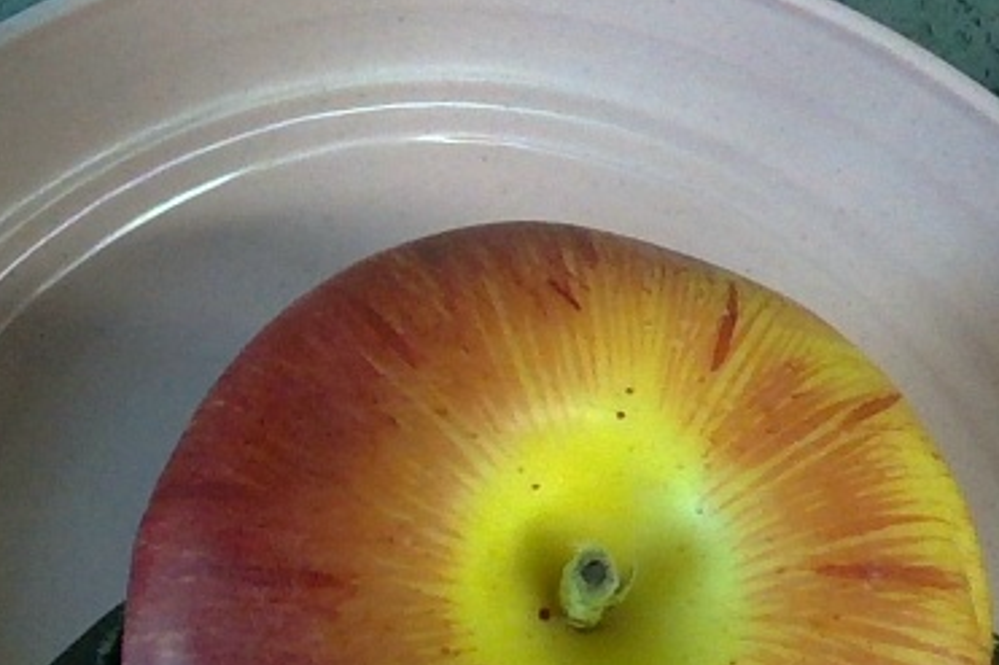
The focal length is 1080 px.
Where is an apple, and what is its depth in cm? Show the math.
Position in the image: (558, 620)
Edges: (127, 623), (989, 623)
Size in pixels = 989 - 127 = 862 px
Physical size ~ 6.2 cm
Depth = focal length * physical size / size in pixels = 1080 * 6.2 / 862 = 7.8 cm
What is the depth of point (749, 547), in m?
0.08
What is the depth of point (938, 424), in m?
0.14
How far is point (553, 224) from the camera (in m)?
0.09
